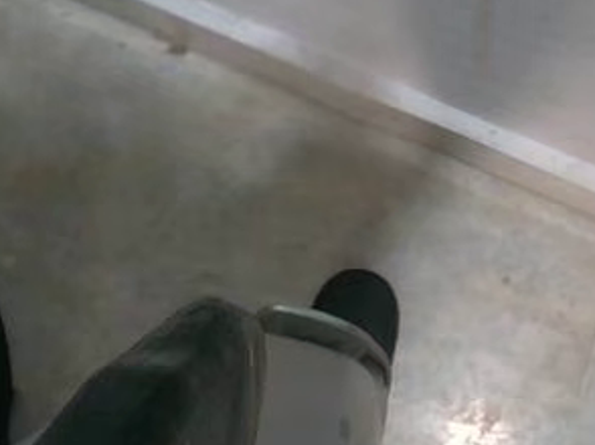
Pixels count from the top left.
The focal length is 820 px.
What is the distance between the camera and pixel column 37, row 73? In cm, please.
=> The camera is 64.4 centimeters from pixel column 37, row 73.
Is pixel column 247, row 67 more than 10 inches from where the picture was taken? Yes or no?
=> yes
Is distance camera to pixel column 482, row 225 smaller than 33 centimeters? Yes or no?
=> no
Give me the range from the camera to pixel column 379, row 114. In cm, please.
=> Around 54.5 centimeters.
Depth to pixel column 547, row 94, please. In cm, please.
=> It's roughly 38.7 centimeters from the lens.
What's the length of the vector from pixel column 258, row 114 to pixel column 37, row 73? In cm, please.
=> They're about 16.2 centimeters apart.
